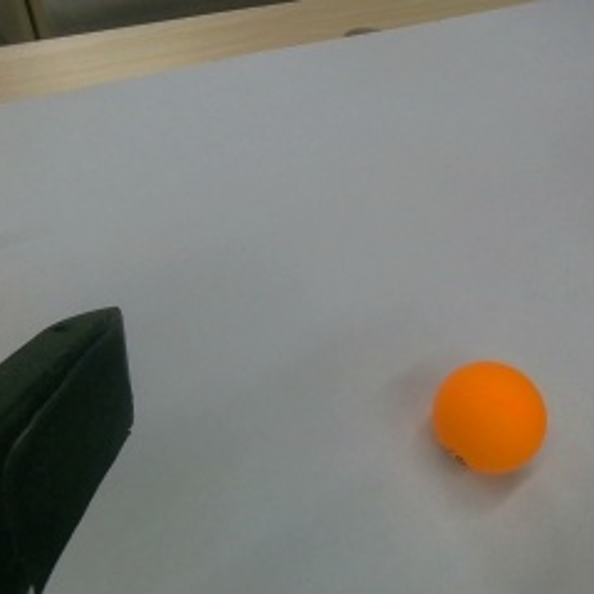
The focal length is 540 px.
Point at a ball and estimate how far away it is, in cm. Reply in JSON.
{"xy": [488, 417], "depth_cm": 18.1}
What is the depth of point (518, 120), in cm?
36.4
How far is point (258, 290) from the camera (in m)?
0.245
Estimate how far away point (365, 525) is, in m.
0.188
